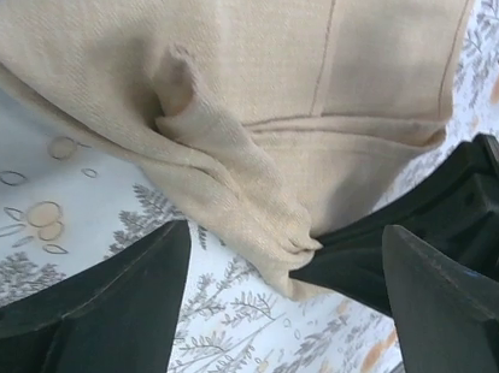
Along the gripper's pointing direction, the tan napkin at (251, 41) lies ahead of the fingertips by 3.6 in.
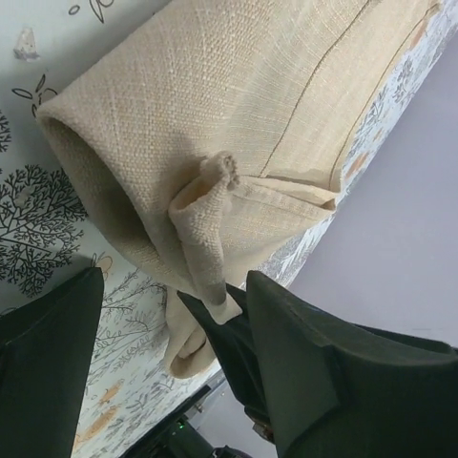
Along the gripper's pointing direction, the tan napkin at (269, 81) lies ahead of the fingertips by 2.9 in.
